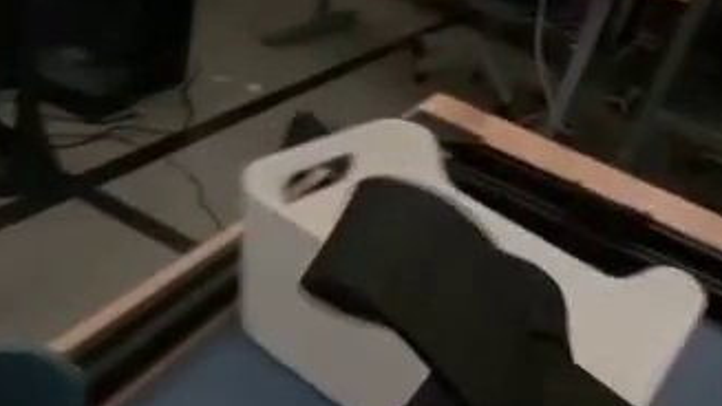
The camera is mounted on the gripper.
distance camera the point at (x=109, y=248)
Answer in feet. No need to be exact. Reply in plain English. 6 ft from the camera.
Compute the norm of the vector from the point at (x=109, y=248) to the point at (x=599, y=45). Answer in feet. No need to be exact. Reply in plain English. Looks like 7 ft.
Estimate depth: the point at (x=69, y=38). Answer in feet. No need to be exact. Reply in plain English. Looks like 7 ft.
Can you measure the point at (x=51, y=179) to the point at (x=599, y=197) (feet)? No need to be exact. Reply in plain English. Roughly 6 ft in a straight line.
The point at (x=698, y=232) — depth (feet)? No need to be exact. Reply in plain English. 2 ft or so.
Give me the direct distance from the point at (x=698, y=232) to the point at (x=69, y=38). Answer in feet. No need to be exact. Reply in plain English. Around 7 ft.
